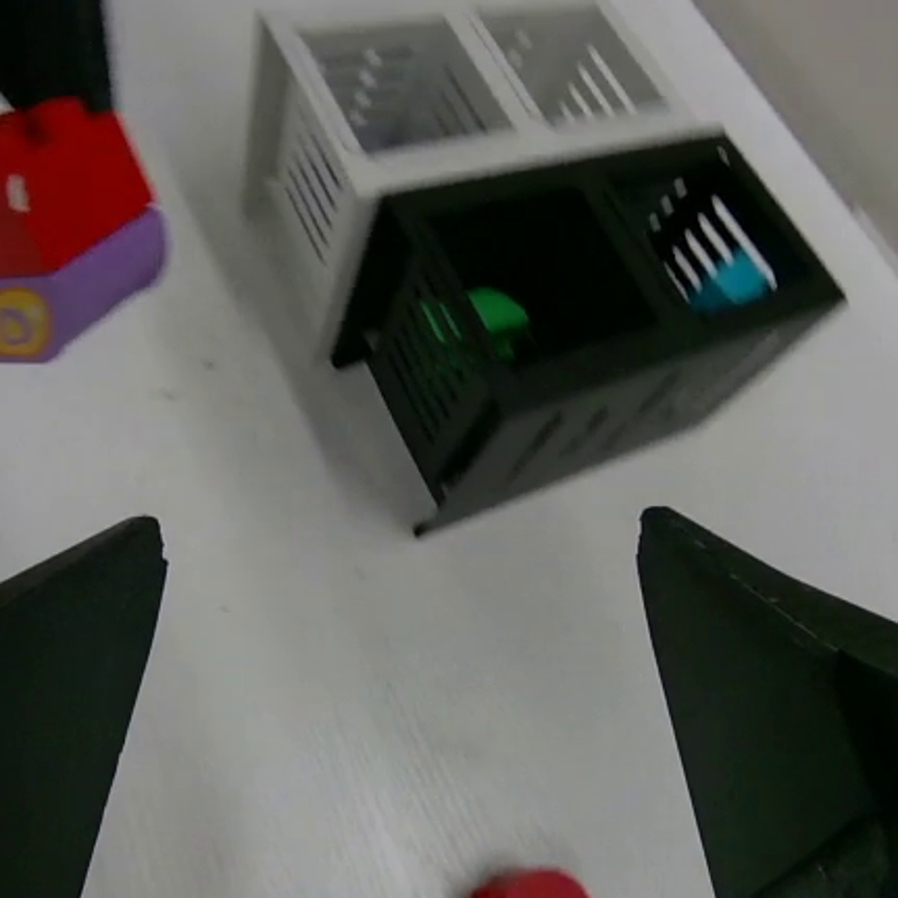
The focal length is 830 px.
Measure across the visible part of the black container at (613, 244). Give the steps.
Real size ≈ 20.6 cm
Edge pixels: (376, 377), (781, 214)
Apparent size = √((781 - 376)² + (377 - 214)²) = 437 px
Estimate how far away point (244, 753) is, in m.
0.338
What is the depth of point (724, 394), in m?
0.420
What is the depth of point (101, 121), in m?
0.167
